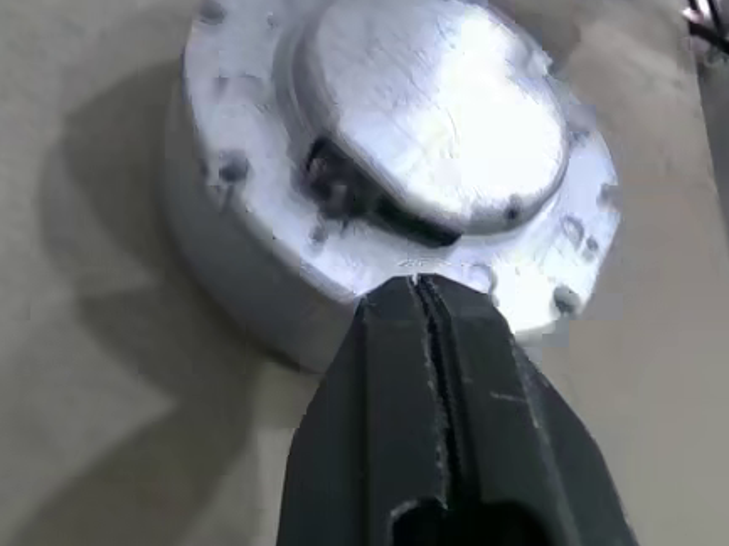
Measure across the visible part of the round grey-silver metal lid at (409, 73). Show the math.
Physical span ≈ 5.4 cm
Opposite edges: (330, 3), (548, 196)
Span in the image = √((548 - 330)² + (196 - 3)²) = 291 px
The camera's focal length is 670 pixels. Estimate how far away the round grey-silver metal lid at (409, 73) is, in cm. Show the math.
Distance from the camera = focal length × physical span / span in the image = 670 × 5.4 / 291 = 12.4 cm
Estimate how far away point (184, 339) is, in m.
0.11
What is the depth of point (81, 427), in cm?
9.8
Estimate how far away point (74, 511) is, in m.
0.09
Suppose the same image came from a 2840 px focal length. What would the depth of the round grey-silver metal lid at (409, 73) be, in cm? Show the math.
Distance from the camera = focal length × physical span / span in the image = 2840 × 5.4 / 291 = 52.7 cm
